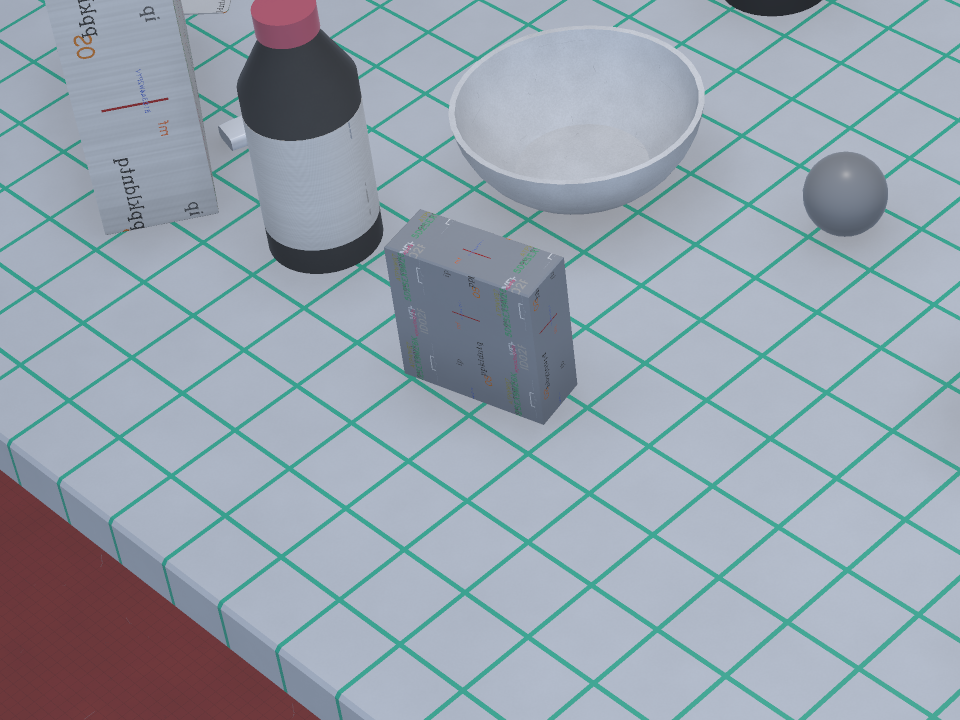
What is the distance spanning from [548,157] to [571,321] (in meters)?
0.118

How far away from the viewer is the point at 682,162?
4.324 feet

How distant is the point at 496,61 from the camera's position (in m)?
1.326

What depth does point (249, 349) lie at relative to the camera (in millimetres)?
1250

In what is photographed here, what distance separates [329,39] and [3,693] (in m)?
0.867

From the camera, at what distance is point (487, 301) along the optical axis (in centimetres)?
115.8

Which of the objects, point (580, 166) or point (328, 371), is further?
point (580, 166)

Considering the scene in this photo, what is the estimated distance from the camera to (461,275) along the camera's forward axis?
3.794ft

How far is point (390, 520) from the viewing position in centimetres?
116.0

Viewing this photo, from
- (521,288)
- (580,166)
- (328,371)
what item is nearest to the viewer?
(521,288)

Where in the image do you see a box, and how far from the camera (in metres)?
(482, 315), 1.166 metres

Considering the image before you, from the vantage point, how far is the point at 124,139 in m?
1.285

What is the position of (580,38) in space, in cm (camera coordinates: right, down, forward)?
(5.0, -16.0, 133.4)

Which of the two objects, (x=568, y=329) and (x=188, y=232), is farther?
(x=188, y=232)

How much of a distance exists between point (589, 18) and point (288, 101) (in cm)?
25.1

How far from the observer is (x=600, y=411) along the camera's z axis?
119.6 cm

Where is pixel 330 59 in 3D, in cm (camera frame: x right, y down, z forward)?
(-6.8, -13.7, 122.3)

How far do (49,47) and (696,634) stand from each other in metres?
0.550

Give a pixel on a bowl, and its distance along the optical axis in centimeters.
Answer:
(577, 117), 134.1 centimeters
